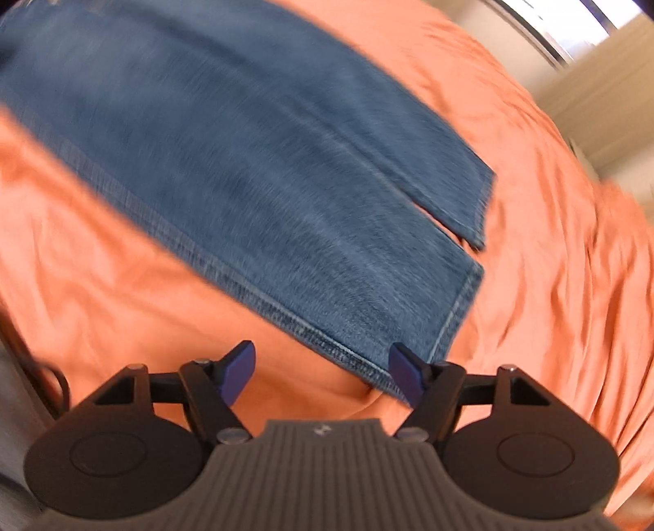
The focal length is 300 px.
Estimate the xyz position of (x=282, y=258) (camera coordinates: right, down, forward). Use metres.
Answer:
(-0.036, -0.013, 0.227)

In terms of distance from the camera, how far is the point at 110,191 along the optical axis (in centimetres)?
18.4

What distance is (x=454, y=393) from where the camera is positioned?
7.5 cm

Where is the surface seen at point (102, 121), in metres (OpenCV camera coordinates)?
(-0.208, -0.141, 0.191)

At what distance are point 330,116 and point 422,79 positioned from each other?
0.682ft

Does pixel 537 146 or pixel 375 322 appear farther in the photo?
pixel 537 146

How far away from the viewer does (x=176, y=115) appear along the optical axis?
21.6cm

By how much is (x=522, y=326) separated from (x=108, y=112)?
0.503 metres

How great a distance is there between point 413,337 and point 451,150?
24.2 cm

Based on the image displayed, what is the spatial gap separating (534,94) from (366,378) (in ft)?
4.778

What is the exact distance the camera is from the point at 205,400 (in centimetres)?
6.9

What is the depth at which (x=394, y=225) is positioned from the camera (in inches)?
10.54

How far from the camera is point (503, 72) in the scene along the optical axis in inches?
21.89

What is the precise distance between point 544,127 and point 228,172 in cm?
74.9

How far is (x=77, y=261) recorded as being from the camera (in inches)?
6.33

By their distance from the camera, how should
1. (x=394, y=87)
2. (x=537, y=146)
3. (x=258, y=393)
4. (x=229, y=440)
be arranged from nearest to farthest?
(x=229, y=440) < (x=258, y=393) < (x=394, y=87) < (x=537, y=146)

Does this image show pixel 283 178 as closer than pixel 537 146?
Yes

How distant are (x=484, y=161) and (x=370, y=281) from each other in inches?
10.76

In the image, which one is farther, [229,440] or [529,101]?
[529,101]

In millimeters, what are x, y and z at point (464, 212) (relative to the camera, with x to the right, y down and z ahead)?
(154, -73, 318)

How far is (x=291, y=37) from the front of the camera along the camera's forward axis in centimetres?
29.2

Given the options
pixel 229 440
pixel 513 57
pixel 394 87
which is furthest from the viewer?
pixel 513 57

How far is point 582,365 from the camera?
0.331m
